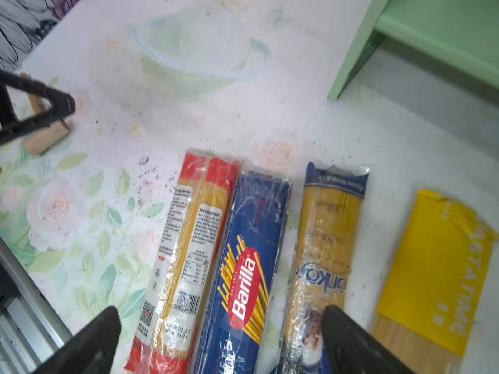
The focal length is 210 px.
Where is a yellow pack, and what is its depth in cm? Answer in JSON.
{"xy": [433, 259], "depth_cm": 22.9}
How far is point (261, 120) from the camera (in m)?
0.326
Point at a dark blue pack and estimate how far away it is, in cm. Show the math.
Location: (246, 259)
Edge pixels: (216, 270), (271, 283)
Apparent size = sqrt((271 - 216)^2 + (283 - 270)^2) = 57 px
True size: about 6.7 cm
Depth = focal length * true size / apparent size = 210 * 6.7 / 57 = 24.7 cm
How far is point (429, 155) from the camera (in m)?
0.280
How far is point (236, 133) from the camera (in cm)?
32.8
